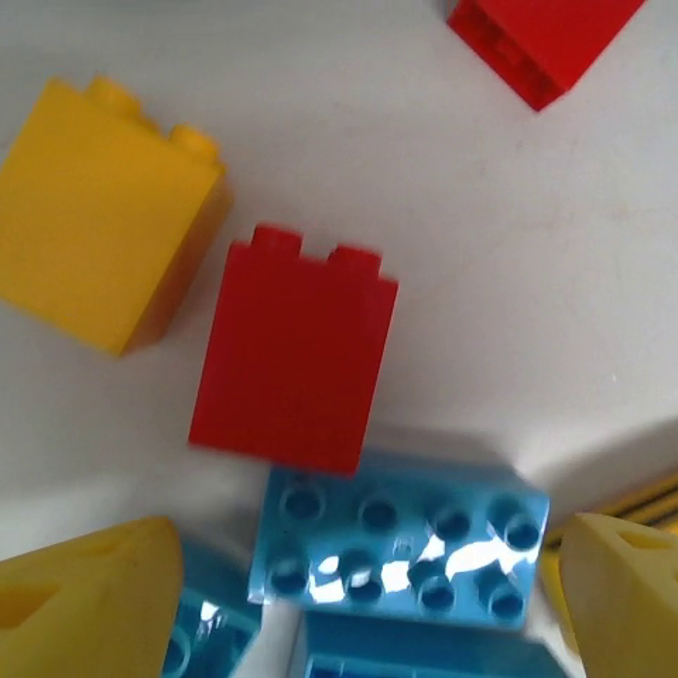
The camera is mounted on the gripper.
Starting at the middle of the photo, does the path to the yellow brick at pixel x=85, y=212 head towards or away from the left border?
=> towards
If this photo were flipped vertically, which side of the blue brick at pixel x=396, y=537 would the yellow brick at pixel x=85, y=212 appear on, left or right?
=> left
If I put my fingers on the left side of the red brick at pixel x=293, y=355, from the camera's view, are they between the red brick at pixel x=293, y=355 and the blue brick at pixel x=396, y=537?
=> no
